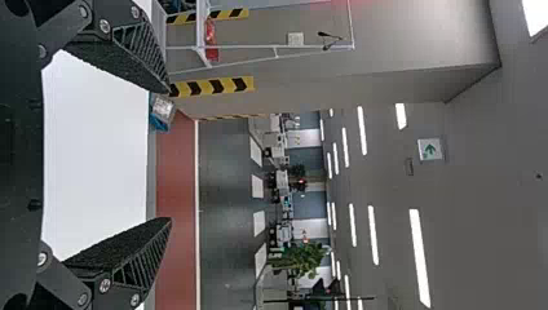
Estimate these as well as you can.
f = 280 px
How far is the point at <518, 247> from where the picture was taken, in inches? 80.7in
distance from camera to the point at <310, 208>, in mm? 11527mm
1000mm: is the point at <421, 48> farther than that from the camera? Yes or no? yes
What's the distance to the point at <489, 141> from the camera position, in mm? 2287mm
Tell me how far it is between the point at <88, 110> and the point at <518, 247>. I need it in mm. 2732mm
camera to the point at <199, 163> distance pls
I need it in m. 3.449m
